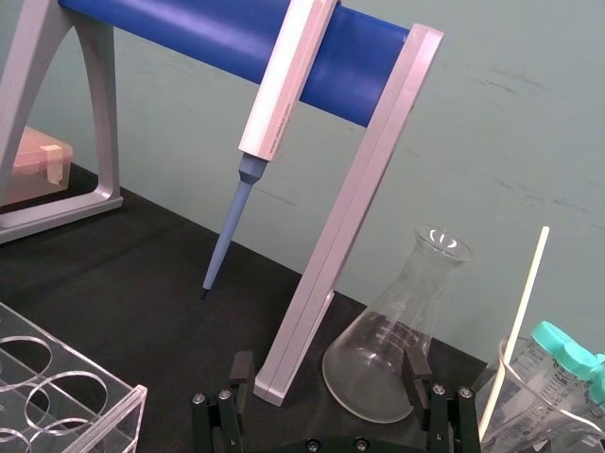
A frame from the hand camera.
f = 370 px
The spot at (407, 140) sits 60.3 centimeters from the camera.
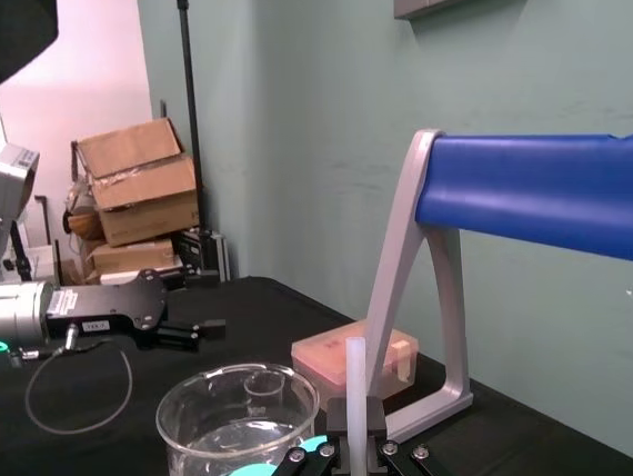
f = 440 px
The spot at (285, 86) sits 122.6 centimeters from the camera.
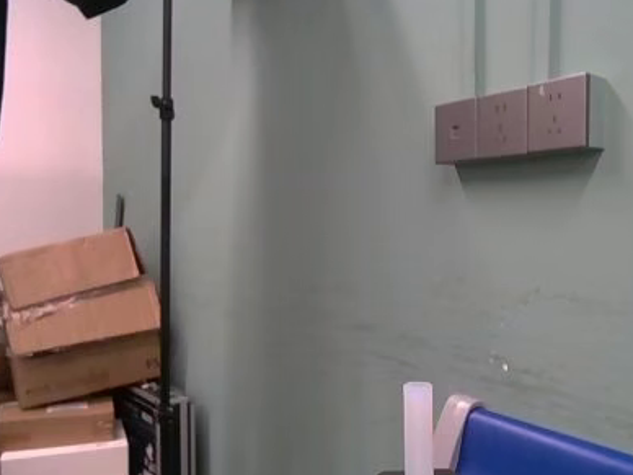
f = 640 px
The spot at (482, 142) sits 85.6 centimeters from the camera.
